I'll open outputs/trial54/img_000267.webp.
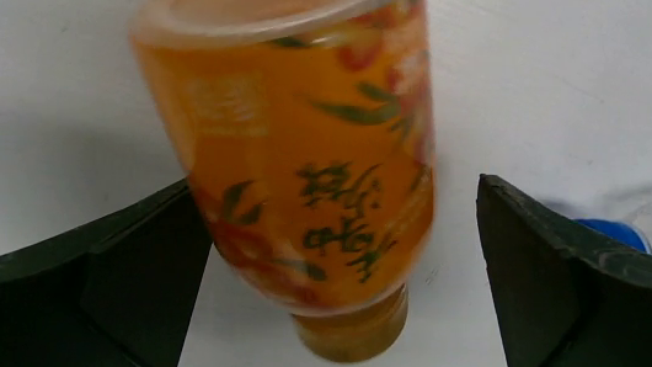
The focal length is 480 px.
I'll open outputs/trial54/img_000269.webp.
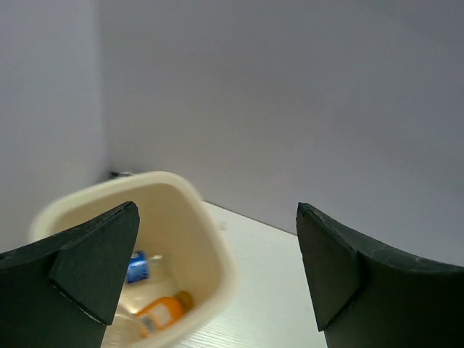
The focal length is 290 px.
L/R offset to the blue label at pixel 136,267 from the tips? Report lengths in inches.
6.3 in left.
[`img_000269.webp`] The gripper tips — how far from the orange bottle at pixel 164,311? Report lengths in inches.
Roughly 15.8 in.
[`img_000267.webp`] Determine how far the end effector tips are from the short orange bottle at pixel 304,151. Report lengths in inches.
Roughly 2.3 in.
